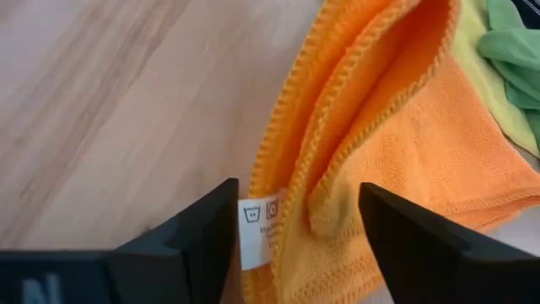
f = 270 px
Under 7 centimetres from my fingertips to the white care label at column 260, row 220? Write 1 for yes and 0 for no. 1
